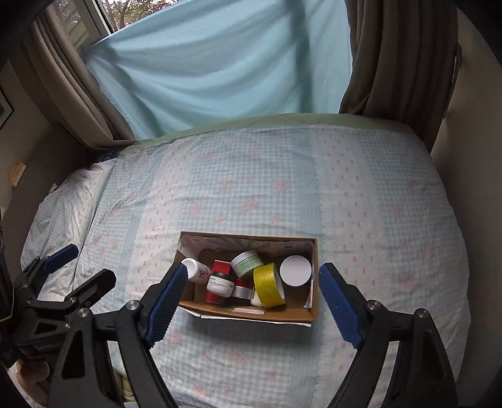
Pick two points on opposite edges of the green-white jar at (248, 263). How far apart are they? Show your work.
True span ≈ 6.6 cm
Edge pixels: (234, 272), (259, 257)
Apparent span = √((259 − 234)² + (272 − 257)²) = 29 px
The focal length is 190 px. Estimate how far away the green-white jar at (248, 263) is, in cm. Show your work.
Depth = focal length × true span ÷ apparent span = 190 × 6.6 ÷ 29 = 43.2 cm
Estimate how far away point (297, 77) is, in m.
0.712
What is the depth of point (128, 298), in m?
0.494
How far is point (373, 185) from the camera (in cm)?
48.7
